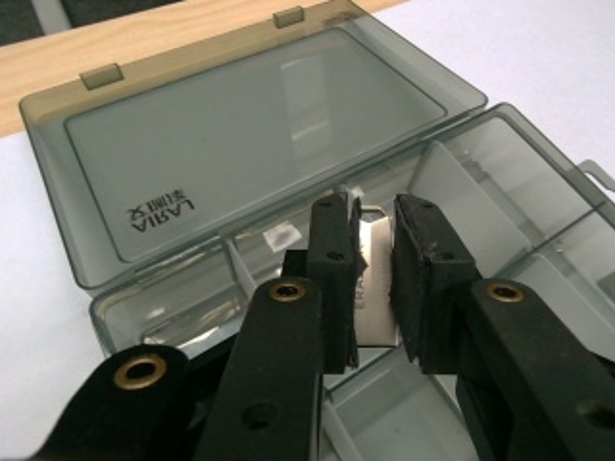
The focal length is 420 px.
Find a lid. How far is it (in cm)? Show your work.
Position in the image: (189, 135)
Edge pixels: (50, 198), (421, 52)
Apparent size = sqrt((421 - 50)^2 + (198 - 52)^2) = 399 px
Physical size: about 20.2 cm
Distance from the camera = focal length * physical size / apparent size = 420 * 20.2 / 399 = 21.3 cm
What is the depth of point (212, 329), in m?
0.170
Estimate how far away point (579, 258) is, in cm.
19.8
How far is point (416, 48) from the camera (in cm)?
24.1
